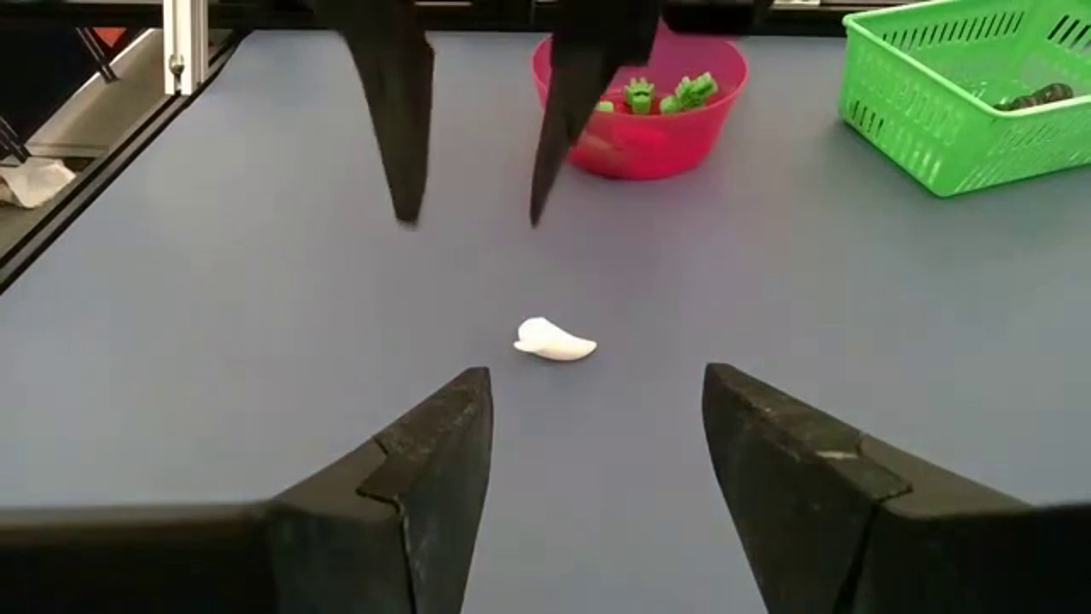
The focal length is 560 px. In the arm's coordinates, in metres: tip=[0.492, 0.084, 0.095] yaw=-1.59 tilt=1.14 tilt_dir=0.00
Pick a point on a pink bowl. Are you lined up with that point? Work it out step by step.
Pink bowl: pixel (631, 145)
Spot straight below the gripper: (584, 570)
Gap right in the picture ≈ 0.033 m
Gap up in the picture ≈ 0.195 m
Picture right, in the arm's axes = (cos(yaw), sin(yaw)) = (cos(-1.59), sin(-1.59)) = (-0.019, -1.000)
Picture up, in the arm's axes = (-sin(yaw), cos(yaw)) = (1.000, -0.019)
Move = gap right · picture right + gap up · picture up = 0.033 · (-0.019, -1.000) + 0.195 · (1.000, -0.019) = (0.194, -0.037) m
New position = tip + move = (0.492, 0.084) + (0.194, -0.037) = (0.686, 0.047) m
Length of the move = √(0.194² + (-0.037)²) = 0.197 m
Lined up (within 0.02 m)? 0.197 ≥ 0.02, so no
